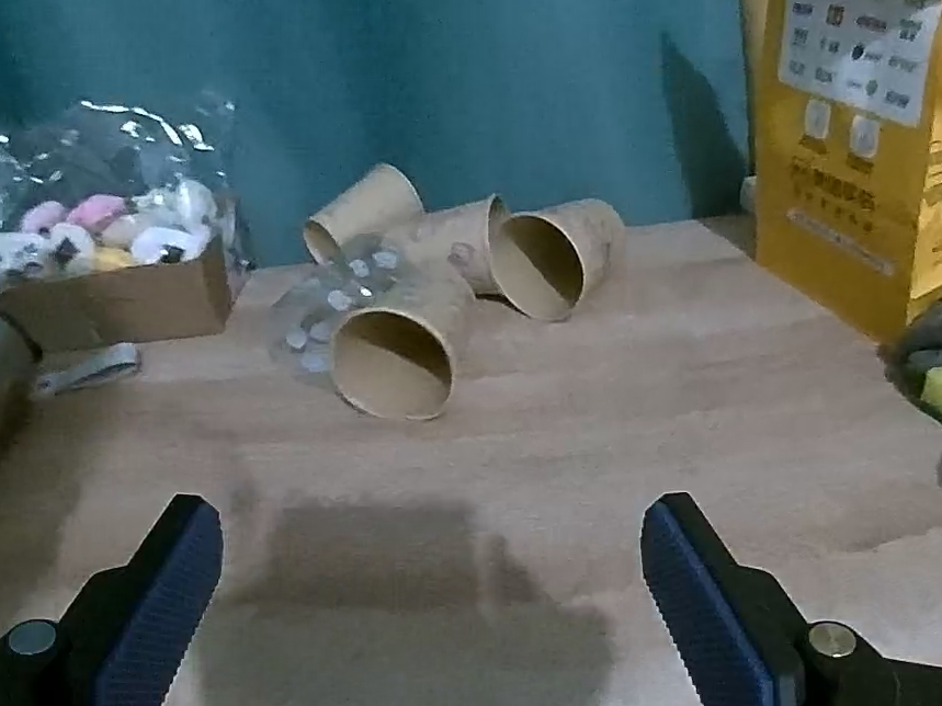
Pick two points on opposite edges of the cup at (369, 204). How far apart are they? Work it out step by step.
Actual span ≈ 10.2 cm
Edge pixels: (303, 237), (411, 184)
Span in the image = √((411 − 303)² + (237 − 184)²) = 120 px
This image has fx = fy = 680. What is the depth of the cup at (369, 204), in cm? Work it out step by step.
Depth = focal length × actual span ÷ span in the image = 680 × 10.2 ÷ 120 = 57.8 cm
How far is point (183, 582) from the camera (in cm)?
9.2
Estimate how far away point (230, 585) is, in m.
0.289
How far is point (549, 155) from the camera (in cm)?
52.9
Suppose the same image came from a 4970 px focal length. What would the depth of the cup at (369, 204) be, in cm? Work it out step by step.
Depth = focal length × actual span ÷ span in the image = 4970 × 10.2 ÷ 120 = 422.4 cm
